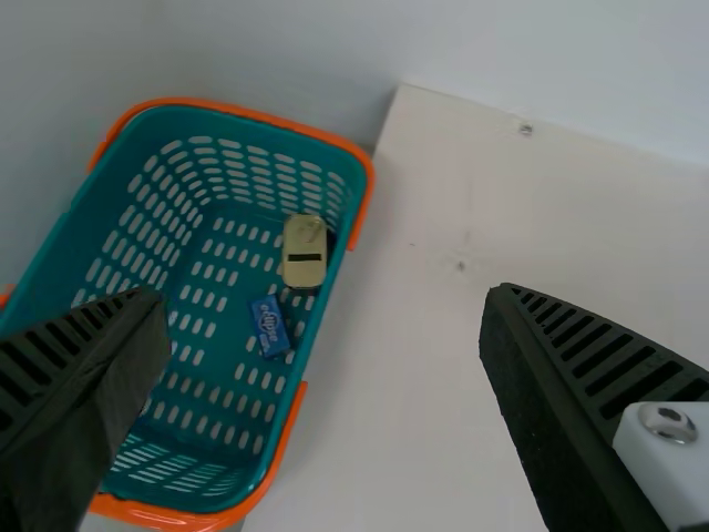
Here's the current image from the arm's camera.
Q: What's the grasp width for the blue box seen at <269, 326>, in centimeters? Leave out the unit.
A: 3.5
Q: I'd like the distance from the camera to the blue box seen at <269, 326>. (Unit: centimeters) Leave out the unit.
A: 55.0
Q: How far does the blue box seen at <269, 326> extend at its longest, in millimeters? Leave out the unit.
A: 76
